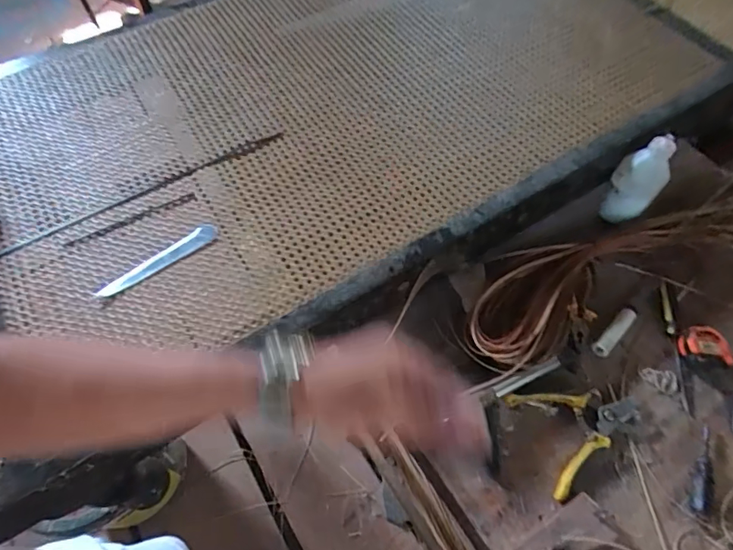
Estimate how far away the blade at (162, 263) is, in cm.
64.7
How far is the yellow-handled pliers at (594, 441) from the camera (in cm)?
63.0
